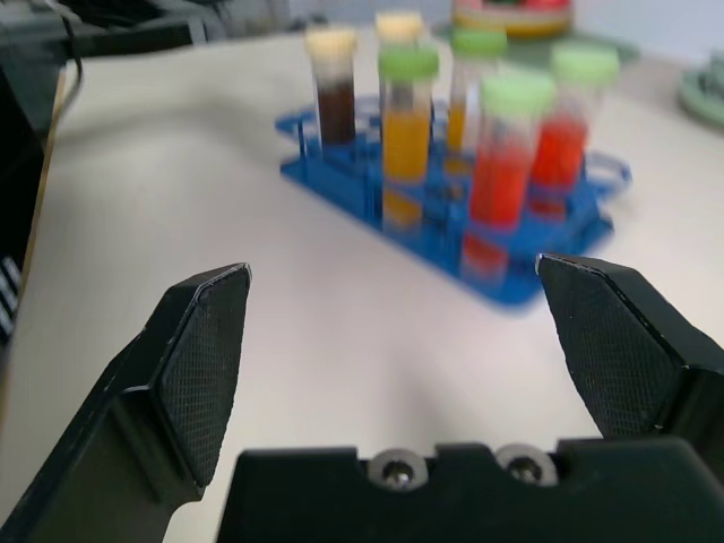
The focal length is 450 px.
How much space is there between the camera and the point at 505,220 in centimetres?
23.2

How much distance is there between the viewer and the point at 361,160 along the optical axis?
32.3 cm

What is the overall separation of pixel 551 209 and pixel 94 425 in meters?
0.261

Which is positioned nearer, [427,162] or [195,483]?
[195,483]

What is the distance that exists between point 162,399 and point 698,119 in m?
0.572

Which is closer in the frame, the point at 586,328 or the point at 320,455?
the point at 320,455

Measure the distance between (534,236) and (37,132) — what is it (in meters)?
0.497

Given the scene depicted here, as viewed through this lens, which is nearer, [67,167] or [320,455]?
[320,455]

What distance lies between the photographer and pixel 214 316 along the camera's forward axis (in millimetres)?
79

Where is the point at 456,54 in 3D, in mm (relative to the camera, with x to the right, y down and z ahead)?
(63, -136, 283)

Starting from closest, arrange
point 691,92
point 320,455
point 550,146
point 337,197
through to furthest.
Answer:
point 320,455
point 550,146
point 337,197
point 691,92

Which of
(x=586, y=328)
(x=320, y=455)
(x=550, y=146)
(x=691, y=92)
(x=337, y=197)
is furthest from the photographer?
(x=691, y=92)

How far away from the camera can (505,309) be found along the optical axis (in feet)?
0.850

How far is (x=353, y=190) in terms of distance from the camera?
1.037 ft

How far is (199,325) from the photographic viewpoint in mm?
73

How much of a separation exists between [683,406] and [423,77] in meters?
0.212

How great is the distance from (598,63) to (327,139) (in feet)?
0.599

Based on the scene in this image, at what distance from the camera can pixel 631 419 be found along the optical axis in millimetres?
70

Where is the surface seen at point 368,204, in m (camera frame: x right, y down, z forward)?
(0.008, -0.044, 0.306)

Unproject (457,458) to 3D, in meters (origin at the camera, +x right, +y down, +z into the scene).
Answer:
(0.012, 0.022, 0.052)

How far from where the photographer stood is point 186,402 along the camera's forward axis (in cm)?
6.7

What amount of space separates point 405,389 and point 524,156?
0.125 metres

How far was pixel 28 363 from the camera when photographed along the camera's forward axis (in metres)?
0.234
